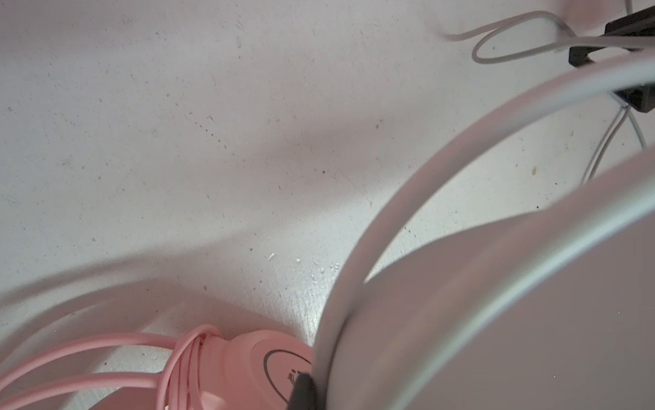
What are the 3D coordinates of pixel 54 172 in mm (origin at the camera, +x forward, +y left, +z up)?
(185, 145, 16)

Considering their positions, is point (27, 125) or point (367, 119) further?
point (367, 119)

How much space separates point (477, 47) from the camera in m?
0.298

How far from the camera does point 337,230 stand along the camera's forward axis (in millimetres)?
264

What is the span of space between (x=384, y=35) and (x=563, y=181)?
252 mm

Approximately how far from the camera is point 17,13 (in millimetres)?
170

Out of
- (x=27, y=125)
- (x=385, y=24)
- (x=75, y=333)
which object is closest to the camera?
(x=27, y=125)

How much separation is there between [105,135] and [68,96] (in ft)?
0.079

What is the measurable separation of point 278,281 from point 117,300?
0.098 metres

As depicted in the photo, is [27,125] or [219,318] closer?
[27,125]

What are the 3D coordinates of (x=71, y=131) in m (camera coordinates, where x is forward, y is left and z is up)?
(0.186, 0.137, 0.036)

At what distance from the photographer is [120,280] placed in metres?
0.206

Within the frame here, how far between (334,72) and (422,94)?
0.261 ft

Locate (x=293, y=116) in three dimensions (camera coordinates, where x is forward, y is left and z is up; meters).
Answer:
(0.237, 0.023, 0.056)

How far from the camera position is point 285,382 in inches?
7.80

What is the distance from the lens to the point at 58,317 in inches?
7.70

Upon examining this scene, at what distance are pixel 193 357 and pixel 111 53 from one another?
0.157 metres

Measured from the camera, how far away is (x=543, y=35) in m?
0.331

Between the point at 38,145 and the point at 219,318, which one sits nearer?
the point at 38,145

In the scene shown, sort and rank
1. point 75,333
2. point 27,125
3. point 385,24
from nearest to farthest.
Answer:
point 27,125, point 75,333, point 385,24

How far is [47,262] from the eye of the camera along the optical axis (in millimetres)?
190

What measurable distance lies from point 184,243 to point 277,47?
13.0 centimetres

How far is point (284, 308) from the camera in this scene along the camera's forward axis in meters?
0.254
